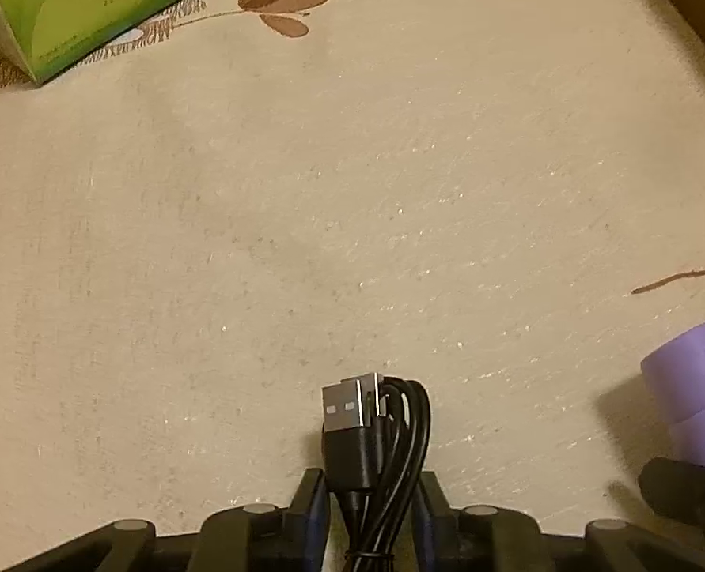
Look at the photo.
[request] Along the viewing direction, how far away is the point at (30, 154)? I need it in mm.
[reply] The camera is 278 millimeters from the point at (30, 154).
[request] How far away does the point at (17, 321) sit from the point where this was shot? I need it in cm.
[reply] 21.9 centimeters, roughly.
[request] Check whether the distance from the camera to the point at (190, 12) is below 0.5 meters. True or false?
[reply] True
